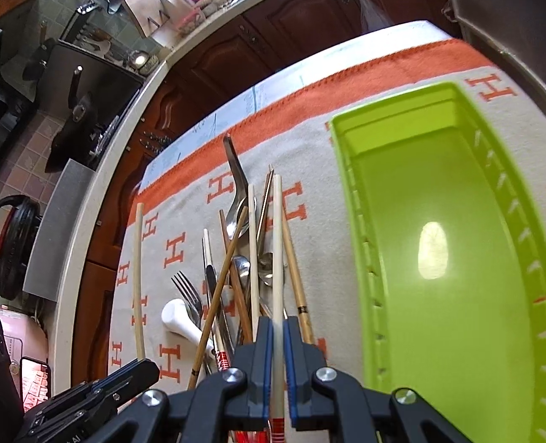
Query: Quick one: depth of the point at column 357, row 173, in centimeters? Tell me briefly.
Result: Maybe 20.1cm.
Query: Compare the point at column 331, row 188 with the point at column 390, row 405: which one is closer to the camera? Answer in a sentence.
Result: The point at column 390, row 405 is closest.
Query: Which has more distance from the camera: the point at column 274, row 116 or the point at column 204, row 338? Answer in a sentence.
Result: The point at column 274, row 116 is farther.
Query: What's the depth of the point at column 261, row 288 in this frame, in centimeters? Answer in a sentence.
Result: It's 22.1cm away.
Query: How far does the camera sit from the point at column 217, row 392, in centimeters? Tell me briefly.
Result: About 6.5cm.
